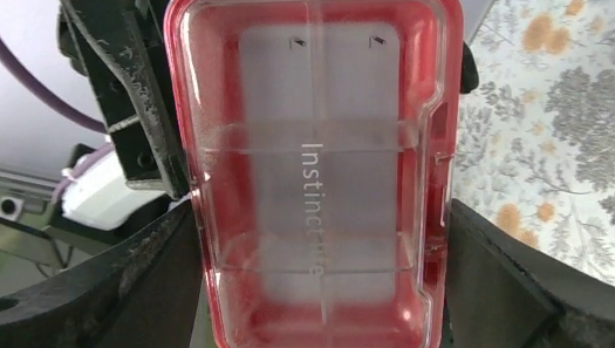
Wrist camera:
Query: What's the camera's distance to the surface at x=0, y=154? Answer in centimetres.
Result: 83.2 centimetres.
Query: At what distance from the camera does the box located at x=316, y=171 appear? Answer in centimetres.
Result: 12.7 centimetres.
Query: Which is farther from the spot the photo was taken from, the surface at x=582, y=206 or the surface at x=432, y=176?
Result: The surface at x=582, y=206.
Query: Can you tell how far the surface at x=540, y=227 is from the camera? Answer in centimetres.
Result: 49.9 centimetres.
